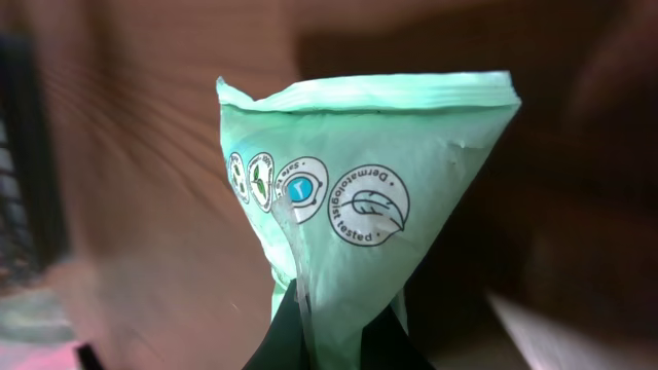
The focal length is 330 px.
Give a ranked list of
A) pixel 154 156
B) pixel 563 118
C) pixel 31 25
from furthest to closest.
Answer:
1. pixel 31 25
2. pixel 154 156
3. pixel 563 118

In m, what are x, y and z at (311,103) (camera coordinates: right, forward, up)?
(-0.004, 0.092, 0.022)

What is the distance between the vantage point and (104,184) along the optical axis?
0.990 feet

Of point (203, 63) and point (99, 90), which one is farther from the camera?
point (99, 90)

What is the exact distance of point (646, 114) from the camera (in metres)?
0.060

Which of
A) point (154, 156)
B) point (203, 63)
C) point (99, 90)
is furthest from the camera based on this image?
point (99, 90)

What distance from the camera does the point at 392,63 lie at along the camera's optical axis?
9.1cm

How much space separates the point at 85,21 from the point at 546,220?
314mm

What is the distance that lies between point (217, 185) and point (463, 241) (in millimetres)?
120

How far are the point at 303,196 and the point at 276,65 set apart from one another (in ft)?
0.216

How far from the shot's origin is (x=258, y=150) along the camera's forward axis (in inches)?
3.59

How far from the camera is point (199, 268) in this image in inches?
7.84

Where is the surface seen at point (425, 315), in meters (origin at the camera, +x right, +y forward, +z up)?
(0.030, 0.100, -0.040)

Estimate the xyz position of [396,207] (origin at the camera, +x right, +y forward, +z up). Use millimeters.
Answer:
(14, 69, -5)

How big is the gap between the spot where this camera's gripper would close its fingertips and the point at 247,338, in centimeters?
10.5

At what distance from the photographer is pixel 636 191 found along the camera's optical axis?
2.49 inches

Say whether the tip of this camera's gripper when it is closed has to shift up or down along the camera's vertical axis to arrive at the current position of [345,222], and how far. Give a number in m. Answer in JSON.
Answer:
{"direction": "up", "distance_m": 0.027}

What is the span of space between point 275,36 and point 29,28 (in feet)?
1.389

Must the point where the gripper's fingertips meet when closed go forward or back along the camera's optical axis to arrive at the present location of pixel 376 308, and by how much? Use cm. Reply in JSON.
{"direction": "back", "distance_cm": 2.5}

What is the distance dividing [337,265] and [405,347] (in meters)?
0.020

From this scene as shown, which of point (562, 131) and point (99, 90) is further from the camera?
point (99, 90)

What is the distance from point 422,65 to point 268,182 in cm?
5.0

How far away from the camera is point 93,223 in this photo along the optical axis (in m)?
0.360

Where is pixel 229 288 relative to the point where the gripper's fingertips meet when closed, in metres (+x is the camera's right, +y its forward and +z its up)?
(-0.052, 0.084, -0.021)

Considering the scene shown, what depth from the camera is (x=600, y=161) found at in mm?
66

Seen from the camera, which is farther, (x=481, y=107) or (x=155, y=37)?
(x=155, y=37)

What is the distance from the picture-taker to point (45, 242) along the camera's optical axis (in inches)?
17.95
